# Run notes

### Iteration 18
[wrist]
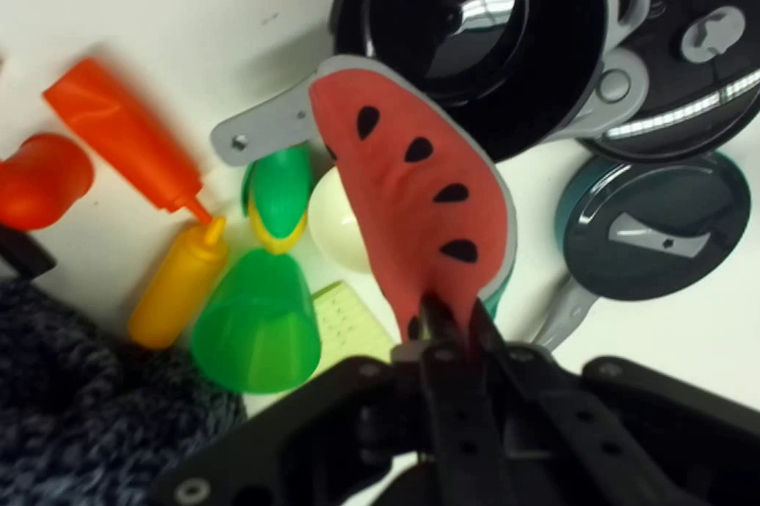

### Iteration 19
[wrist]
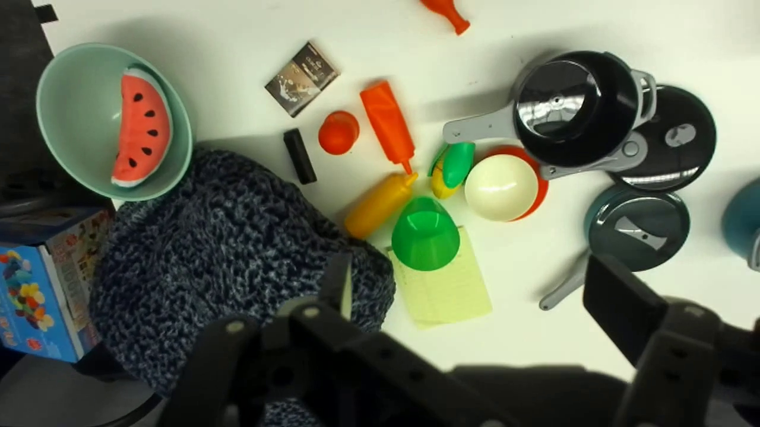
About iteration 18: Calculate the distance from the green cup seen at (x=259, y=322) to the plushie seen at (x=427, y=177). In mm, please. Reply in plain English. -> About 230 millimeters apart.
